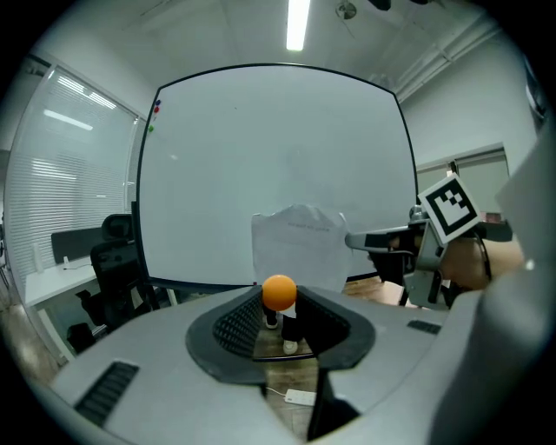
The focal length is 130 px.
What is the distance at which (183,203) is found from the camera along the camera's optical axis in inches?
15.13

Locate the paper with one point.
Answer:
(300,246)

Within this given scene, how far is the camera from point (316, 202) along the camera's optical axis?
1.324 feet

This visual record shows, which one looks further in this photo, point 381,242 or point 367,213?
point 367,213

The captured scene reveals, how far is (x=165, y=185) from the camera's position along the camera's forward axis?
375 millimetres

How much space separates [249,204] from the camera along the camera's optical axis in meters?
0.39

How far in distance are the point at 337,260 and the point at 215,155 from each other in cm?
44.9

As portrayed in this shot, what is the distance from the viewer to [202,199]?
0.39 metres

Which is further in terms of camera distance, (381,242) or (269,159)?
(269,159)

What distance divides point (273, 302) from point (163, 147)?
0.61m

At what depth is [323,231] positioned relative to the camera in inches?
8.46

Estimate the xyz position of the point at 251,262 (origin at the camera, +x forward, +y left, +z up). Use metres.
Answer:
(0.410, 0.085, -0.129)

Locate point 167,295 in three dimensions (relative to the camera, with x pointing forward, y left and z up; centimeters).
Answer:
(119.9, 135.0, -89.0)

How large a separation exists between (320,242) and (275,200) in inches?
8.78

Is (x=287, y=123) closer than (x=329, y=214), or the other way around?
(x=329, y=214)

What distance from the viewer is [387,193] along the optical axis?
417 millimetres

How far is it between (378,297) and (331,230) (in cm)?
203.7

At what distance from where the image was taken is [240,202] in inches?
15.46
